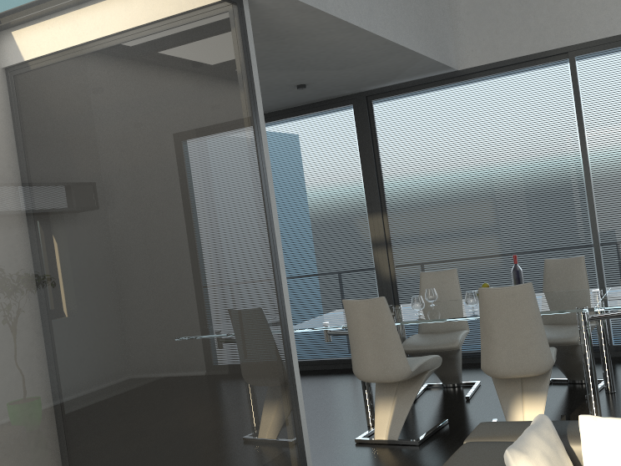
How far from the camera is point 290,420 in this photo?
12.5ft

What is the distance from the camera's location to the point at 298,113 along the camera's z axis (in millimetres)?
7536

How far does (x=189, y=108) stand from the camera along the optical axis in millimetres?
3372

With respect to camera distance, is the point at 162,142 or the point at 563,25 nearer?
the point at 162,142

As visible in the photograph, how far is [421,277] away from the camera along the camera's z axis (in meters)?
6.14

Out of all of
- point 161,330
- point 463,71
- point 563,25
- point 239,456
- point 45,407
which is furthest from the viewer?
point 463,71

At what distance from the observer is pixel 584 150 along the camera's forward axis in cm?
624

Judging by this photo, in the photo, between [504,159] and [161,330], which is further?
[504,159]

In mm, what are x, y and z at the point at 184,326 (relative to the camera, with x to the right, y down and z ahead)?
(-532, 393, 3157)

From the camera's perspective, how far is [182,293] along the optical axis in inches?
125

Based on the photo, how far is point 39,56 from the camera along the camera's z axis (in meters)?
2.65

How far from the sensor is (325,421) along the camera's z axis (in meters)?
5.56

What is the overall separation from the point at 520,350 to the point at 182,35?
259 centimetres

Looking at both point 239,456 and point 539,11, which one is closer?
point 239,456

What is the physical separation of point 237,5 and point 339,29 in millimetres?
1144

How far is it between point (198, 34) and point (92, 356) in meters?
1.60

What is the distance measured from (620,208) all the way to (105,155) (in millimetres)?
4712

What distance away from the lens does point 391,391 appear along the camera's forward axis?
496 cm

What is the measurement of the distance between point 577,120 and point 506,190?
861 millimetres

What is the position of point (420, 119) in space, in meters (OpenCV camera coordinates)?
(1.04, -1.07, 6.95)

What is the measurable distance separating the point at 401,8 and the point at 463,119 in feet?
4.94

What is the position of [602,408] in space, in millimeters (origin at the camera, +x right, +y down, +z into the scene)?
(1935, 1166, 4808)

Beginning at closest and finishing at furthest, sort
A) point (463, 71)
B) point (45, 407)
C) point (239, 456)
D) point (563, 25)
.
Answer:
point (45, 407) < point (239, 456) < point (563, 25) < point (463, 71)
